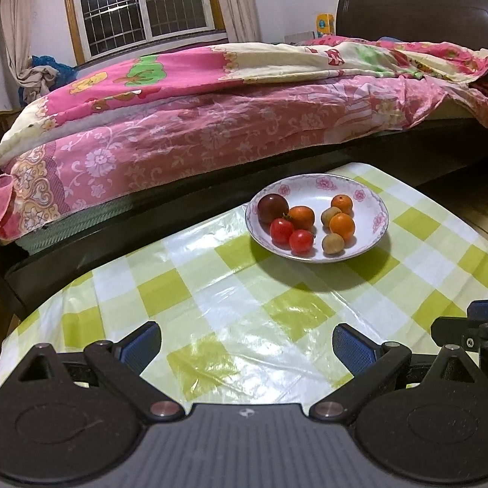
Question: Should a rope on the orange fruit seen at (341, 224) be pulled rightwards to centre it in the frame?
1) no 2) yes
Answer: 1

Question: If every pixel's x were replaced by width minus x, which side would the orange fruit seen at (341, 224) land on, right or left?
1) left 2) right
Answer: 1

